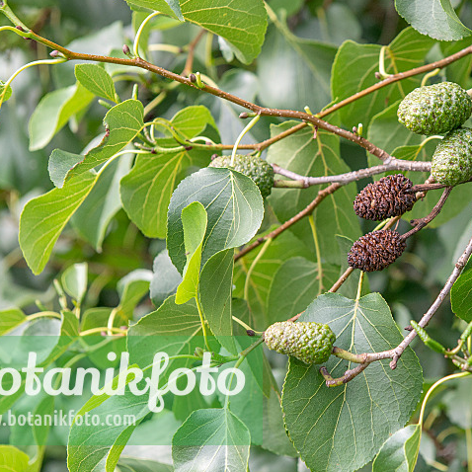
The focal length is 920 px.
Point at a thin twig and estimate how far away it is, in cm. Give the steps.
Position in the image: (215, 92)
Opposite edges: (28, 32), (388, 153)
Apparent span = √((388 − 28)² + (153 − 32)²) = 380 px
Real span ≈ 13.3 cm
Distance = focal length × real span ÷ apparent span = 920 × 13.3 ÷ 380 = 32.2 cm
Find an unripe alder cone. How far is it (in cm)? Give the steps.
Position in the image: (434, 109)
Opposite edges: (398, 117), (470, 101)
Apparent span = √((470 − 398)² + (117 − 101)²) = 74 px
Real span ≈ 2.5 cm
Distance = focal length × real span ÷ apparent span = 920 × 2.5 ÷ 74 = 31.1 cm
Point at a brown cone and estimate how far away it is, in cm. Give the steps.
Position in the image: (384, 198)
Opposite edges: (354, 208), (411, 189)
Apparent span = √((411 − 354)² + (208 − 189)²) = 60 px
Real span ≈ 2.1 cm
Distance = focal length × real span ÷ apparent span = 920 × 2.1 ÷ 60 = 32.2 cm
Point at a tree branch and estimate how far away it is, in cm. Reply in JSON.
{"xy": [450, 281], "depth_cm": 30.2}
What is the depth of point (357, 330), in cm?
31.4
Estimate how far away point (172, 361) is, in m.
0.349
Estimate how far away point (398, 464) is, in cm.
28.5
